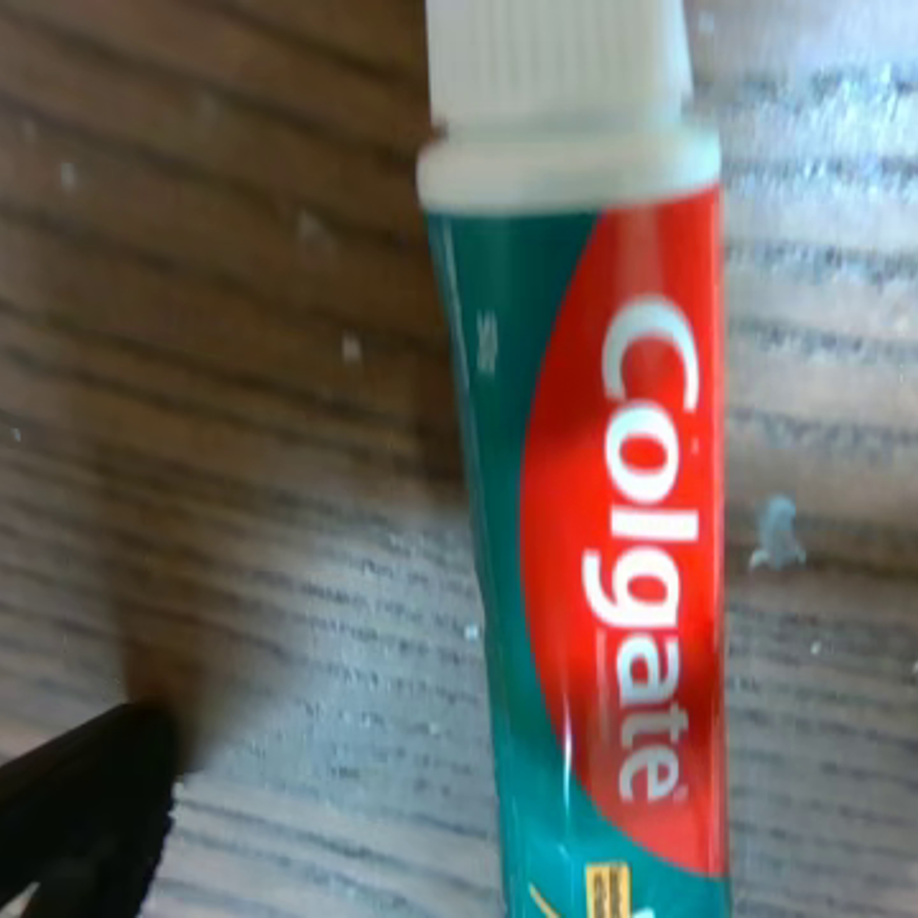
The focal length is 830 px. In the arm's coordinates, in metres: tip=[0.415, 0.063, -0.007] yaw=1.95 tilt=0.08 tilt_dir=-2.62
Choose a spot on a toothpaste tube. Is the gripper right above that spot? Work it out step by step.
Toothpaste tube: pixel (569, 169)
Going straight down, the gripper lands at: (546, 754)
Error right in the picture ≈ 0.002 m
Error up in the picture ≈ 0.065 m
Picture right, in the arm's axes = (cos(yaw), sin(yaw)) = (cos(1.95), sin(1.95)) = (-0.370, 0.929)
Picture up, in the arm's axes = (-sin(yaw), cos(yaw)) = (-0.929, -0.370)
Move = error right × picture right + error up × picture up = 0.002 × (-0.370, 0.929) + 0.065 × (-0.929, -0.370) = (-0.061, -0.022) m
Goal = tip + move = (0.415, 0.063) + (-0.061, -0.022) = (0.354, 0.041) m
Length of the move = √((-0.061)² + (-0.022)²) = 0.065 m
Lined up (within 0.02 m)? 0.065 ≥ 0.02, so no
